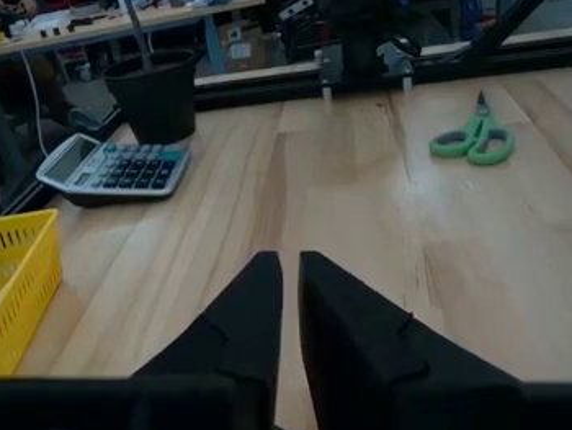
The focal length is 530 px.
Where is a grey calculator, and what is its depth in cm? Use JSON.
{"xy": [105, 174], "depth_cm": 57.5}
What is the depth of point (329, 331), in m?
0.082
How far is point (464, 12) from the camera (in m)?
3.512
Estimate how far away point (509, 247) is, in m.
0.382
